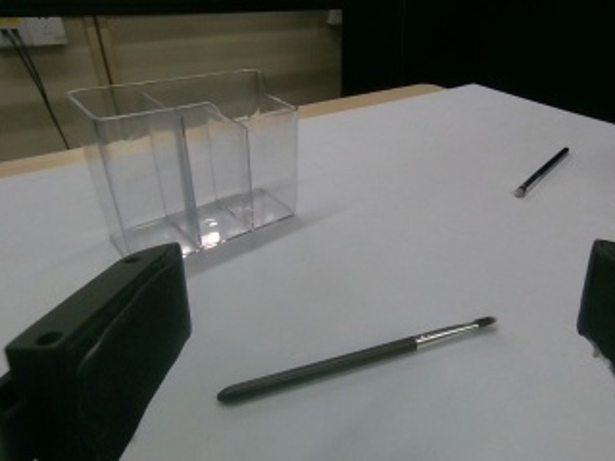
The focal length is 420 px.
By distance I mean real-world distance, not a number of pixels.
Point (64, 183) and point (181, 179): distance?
6.8 inches.
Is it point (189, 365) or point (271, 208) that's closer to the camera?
Point (189, 365).
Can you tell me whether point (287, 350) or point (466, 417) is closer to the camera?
Point (466, 417).
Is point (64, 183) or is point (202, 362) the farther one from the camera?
Point (64, 183).
